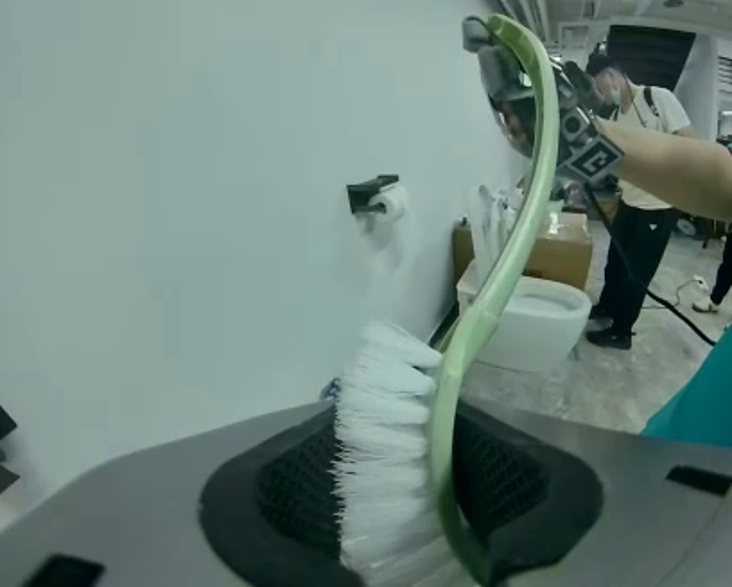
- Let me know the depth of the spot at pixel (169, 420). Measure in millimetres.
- Around 520 millimetres
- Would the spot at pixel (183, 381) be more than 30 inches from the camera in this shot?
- No
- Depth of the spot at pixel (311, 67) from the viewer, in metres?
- Around 0.597 metres
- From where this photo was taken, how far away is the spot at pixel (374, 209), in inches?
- Around 32.8 inches
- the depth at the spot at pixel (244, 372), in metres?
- Around 0.666 metres
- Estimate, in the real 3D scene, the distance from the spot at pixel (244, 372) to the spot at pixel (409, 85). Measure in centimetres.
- Around 121.3 centimetres
